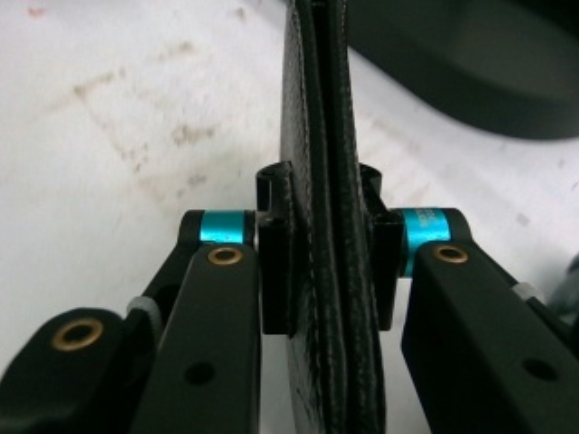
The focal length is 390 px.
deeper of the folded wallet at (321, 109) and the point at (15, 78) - The point at (15, 78).
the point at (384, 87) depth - 22.9 cm.
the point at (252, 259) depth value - 7.6 cm.
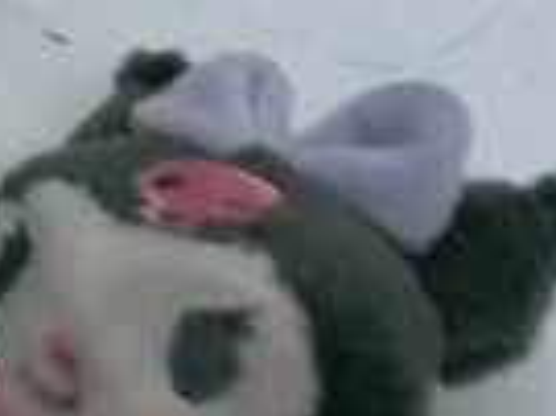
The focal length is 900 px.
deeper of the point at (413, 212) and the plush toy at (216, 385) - The point at (413, 212).
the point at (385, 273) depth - 11.2 cm.
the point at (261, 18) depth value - 20.1 cm.
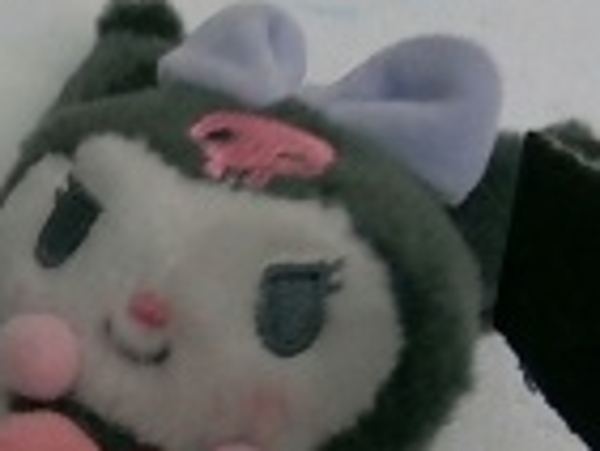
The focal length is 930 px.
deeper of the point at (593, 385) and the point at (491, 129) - The point at (491, 129).
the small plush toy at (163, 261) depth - 10.4 cm.
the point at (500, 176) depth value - 14.5 cm.
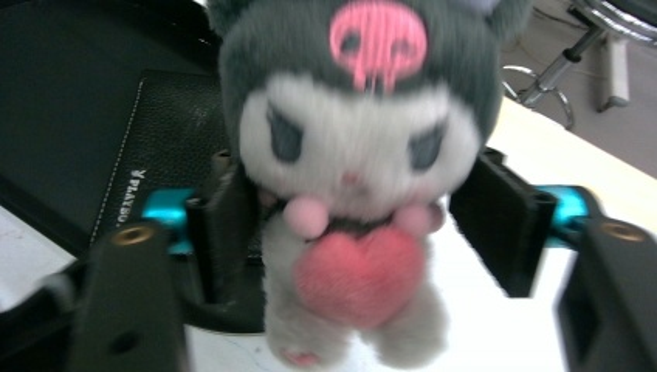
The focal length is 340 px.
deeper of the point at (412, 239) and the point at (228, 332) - The point at (228, 332).
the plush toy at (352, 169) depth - 7.9 cm.
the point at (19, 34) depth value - 21.5 cm.
